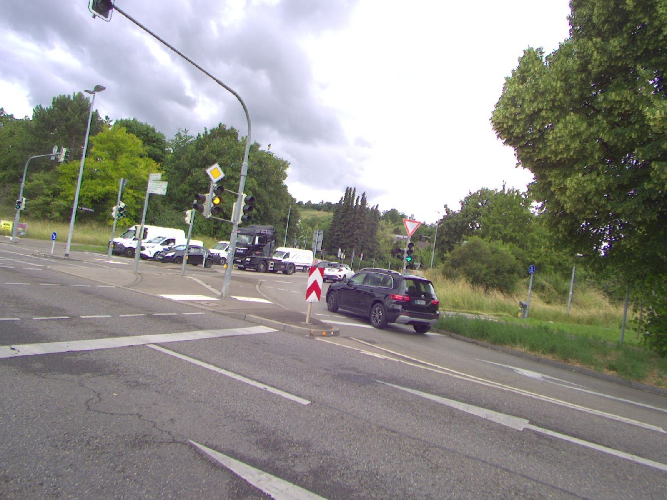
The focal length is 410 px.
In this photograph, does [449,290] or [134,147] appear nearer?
[449,290]

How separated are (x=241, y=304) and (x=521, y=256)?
2592cm

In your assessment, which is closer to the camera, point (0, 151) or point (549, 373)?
point (549, 373)

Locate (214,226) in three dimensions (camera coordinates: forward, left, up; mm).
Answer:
(55925, 15997, 3005)

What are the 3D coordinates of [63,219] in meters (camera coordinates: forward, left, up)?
(49.02, 31.66, 3.40)

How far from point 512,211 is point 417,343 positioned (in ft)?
90.5

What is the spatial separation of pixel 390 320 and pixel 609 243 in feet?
24.3

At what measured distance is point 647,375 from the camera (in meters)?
8.88

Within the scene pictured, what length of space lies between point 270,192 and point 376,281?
54810 mm

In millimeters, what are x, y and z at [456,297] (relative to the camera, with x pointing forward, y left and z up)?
(22778, -6878, -2578)

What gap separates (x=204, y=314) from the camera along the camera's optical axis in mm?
9161

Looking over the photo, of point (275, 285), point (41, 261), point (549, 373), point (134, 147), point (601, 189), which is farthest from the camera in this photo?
point (134, 147)

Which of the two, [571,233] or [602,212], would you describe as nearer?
[602,212]

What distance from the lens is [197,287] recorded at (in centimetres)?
1447

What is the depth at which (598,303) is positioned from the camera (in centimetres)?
2743

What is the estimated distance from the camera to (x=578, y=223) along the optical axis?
36.9ft

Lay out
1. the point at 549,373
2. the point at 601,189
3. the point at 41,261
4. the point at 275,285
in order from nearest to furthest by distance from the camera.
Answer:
1. the point at 549,373
2. the point at 601,189
3. the point at 41,261
4. the point at 275,285

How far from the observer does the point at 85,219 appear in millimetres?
47479

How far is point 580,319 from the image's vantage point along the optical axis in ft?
78.8

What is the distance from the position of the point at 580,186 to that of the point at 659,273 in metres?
4.42

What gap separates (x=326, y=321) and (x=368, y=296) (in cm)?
178

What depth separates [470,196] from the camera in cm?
4692

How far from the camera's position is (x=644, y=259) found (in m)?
10.8
